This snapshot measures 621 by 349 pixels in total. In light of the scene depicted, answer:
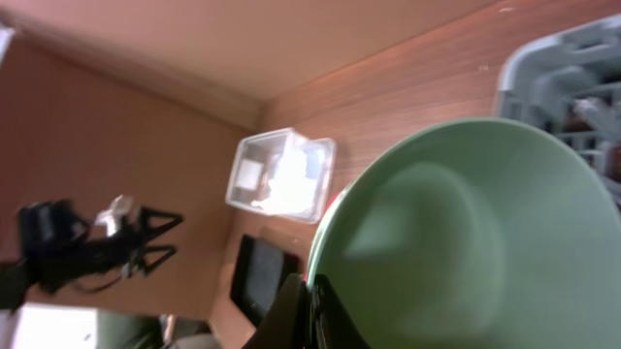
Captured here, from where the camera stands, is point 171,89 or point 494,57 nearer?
point 494,57

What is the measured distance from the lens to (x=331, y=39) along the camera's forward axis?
618 mm

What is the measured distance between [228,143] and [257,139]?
1.035 feet

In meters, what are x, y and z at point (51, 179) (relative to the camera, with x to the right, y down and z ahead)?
(-0.704, 0.018, 0.858)

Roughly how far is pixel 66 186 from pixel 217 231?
449 millimetres

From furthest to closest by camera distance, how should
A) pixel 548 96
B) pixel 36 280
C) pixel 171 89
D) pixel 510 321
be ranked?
pixel 171 89 > pixel 36 280 > pixel 548 96 > pixel 510 321

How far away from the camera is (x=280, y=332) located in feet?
0.198

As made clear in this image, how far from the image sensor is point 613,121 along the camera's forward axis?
26.0 cm

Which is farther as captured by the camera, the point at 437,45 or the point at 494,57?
the point at 437,45

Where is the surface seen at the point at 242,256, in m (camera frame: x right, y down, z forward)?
(-0.183, 0.233, 0.882)

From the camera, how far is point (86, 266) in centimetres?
48.1

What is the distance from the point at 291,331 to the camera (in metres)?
0.061

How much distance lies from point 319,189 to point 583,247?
57.4 cm

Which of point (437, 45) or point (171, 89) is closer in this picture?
point (437, 45)

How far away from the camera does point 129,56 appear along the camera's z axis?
0.958 meters

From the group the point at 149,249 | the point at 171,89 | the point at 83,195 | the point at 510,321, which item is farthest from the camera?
the point at 171,89

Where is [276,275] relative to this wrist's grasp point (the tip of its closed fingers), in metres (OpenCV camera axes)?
(-0.074, 0.206, 0.646)

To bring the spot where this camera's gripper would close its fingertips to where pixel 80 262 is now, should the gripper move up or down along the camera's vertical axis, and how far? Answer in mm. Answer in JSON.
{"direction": "down", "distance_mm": 101}

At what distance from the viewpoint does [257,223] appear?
912mm

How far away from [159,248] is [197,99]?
1.970ft

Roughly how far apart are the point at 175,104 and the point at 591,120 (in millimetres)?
1031

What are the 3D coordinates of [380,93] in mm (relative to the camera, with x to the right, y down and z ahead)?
(137, -150, 588)

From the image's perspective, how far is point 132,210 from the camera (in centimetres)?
54.5

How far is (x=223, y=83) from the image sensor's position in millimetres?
1023

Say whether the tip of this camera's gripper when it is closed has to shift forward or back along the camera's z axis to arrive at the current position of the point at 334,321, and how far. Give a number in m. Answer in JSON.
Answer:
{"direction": "back", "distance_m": 0.031}

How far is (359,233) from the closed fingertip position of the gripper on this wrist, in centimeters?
3.8

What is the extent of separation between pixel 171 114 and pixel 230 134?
0.200m
